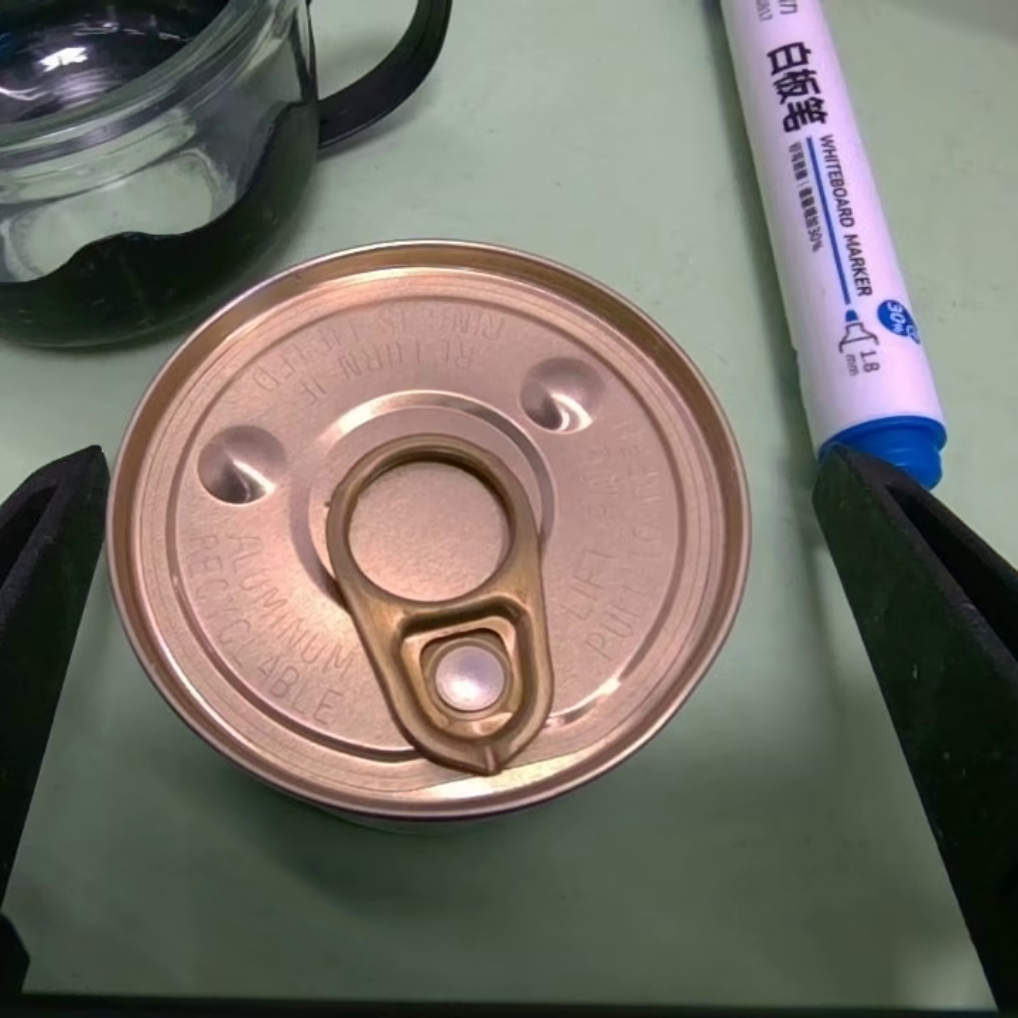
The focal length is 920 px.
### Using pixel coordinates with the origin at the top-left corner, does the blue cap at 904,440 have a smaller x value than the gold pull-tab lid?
no

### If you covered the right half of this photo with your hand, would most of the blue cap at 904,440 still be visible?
no

